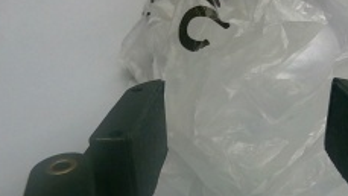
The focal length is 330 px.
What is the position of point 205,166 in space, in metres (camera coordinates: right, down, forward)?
(0.015, 0.031, 0.149)

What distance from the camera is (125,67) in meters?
0.263

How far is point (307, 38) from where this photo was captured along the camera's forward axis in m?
0.206

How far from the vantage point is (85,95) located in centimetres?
24.7

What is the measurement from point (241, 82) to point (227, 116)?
0.021 meters

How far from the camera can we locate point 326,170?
6.70 inches

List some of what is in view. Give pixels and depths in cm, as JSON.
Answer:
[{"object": "bag", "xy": [262, 107], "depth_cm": 19.1}]

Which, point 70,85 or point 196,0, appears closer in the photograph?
point 196,0

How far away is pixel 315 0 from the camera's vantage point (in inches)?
11.31

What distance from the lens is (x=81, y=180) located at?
0.073m

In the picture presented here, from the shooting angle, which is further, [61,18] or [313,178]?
[61,18]

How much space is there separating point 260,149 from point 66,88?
0.147 meters

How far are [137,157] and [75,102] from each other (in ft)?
0.567

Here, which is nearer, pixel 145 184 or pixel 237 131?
pixel 145 184

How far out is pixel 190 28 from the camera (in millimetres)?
170

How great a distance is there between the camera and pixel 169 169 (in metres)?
0.211

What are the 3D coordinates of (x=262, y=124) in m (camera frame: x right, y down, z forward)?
(0.052, 0.015, 0.188)

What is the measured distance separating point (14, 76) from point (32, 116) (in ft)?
0.118
